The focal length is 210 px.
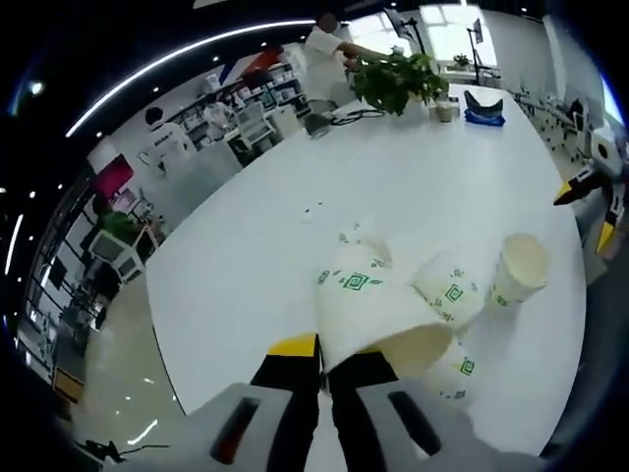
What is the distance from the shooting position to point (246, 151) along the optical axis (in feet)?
8.736

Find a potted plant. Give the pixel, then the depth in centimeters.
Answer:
[398,79], 51.1 centimeters

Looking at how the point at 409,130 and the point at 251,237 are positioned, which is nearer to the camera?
the point at 251,237

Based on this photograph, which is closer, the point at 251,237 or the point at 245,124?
the point at 251,237

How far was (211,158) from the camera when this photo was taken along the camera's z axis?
2.694 feet

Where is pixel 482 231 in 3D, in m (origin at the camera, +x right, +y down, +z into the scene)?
(0.275, -0.009, 0.273)

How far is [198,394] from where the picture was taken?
232mm

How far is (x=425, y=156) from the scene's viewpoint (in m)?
0.480

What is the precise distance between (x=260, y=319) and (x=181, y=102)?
17.198 feet

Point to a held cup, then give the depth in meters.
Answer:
[378,320], 0.074 meters

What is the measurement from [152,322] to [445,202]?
756 mm

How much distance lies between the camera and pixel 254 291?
0.360 meters

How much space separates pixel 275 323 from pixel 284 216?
264 mm

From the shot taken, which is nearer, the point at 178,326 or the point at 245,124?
the point at 178,326

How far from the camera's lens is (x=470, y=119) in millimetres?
552

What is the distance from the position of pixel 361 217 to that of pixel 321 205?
112mm

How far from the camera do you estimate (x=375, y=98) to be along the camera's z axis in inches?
25.34

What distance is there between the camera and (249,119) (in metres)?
2.453

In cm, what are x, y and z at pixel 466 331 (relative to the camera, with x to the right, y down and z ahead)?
(18.2, 11.8, 19.1)
